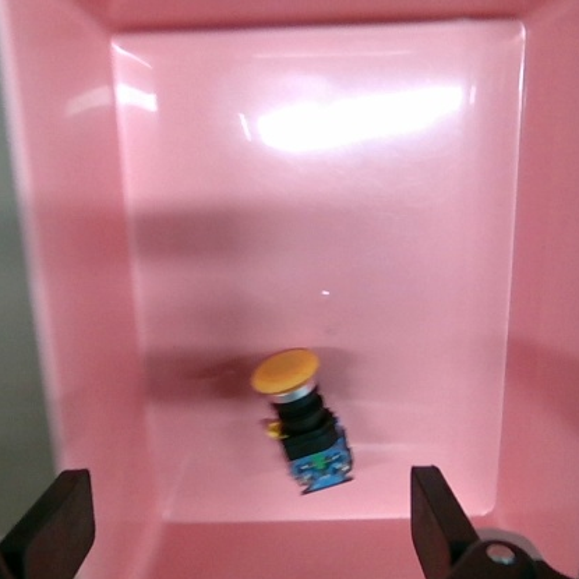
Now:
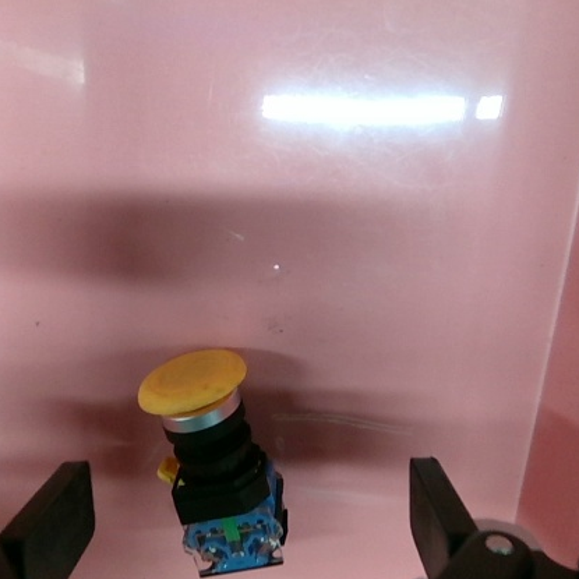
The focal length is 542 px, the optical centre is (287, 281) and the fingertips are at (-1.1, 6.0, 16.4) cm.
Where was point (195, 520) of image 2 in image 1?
[296, 457]
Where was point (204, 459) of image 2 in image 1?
[297, 418]
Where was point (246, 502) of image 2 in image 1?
[325, 444]
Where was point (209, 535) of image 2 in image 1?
[305, 466]
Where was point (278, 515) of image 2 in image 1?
[346, 450]
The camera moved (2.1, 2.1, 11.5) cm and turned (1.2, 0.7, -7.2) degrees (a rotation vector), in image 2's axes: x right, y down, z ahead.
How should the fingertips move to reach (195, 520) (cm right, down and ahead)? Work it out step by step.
Same point in image 1: (296, 457)
Lens distortion: small
With the camera's turn undone = (296, 457) rotated by (-1.2, -0.7, 7.2) degrees = (266, 469)
Shift in x = 266 − 195 = 71 px
Pixels from centre = 266 − 287 = -21 px
Depth = (focal length × move right − pixels from centre × move ahead) / shift = (542 × 2.1 − (-21) × 11.5) / 71 = (1138.2 − (-241.5)) / 71 = 1379.7 / 71 = 19.4 cm
Right of the camera = (x − centre x) × depth / focal length = (195 − 287) × 19.4 / 542 = -3.3 cm
Down from the camera = (y − centre y) × depth / focal length = (520 − 281) × 19.4 / 542 = 8.6 cm
From the fingertips = (right, down, depth) − fingertips = (-3.3, 8.6, 19.4) − (-1.1, 6.0, 16.4) = (-2.2, 2.6, 3.0) cm
Would the fingertips close on that exact spot? no
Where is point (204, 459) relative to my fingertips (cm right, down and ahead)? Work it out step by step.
Same point in image 1: (297, 418)
Lens distortion: small
With the camera's turn undone = (297, 418) rotated by (-1.2, -0.7, 7.2) degrees = (272, 430)
Shift in x = 272 − 204 = 68 px
Pixels from centre = 272 − 287 = -15 px
Depth = (focal length × move right − pixels from centre × move ahead) / shift = (542 × 2.1 − (-15) × 11.5) / 68 = (1138.2 − (-172.5)) / 68 = 1310.7 / 68 = 19.3 cm
Right of the camera = (x − centre x) × depth / focal length = (204 − 287) × 19.3 / 542 = -3.0 cm
Down from the camera = (y − centre y) × depth / focal length = (459 − 281) × 19.3 / 542 = 6.3 cm
From the fingertips = (right, down, depth) − fingertips = (-3.0, 6.3, 19.3) − (-1.1, 6.0, 16.4) = (-1.9, 0.3, 2.9) cm
Would the fingertips close on that exact spot? no
